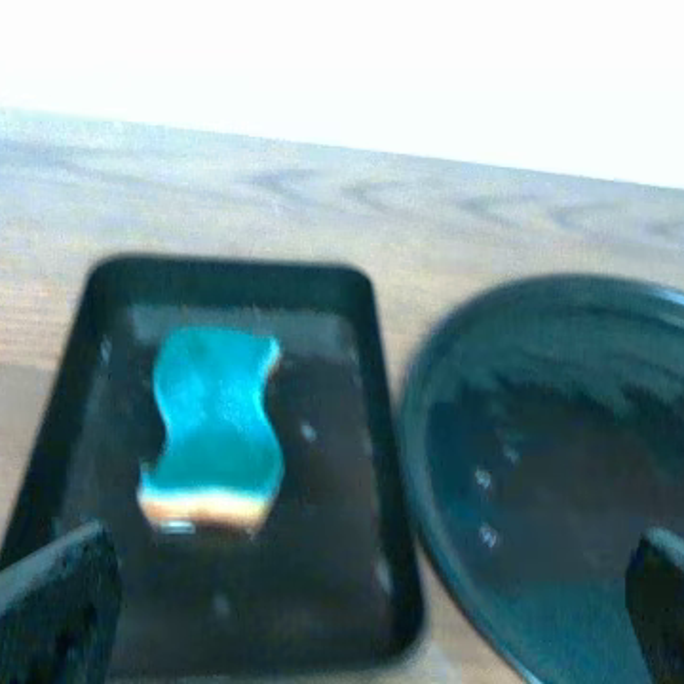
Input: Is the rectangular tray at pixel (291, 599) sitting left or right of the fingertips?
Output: Pretty sure it's left.
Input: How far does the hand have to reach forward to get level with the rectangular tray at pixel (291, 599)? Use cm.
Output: That'd be 14.8cm.
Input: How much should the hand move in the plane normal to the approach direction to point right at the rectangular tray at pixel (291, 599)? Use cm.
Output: Move 4.1cm to the left and 17.7cm down.
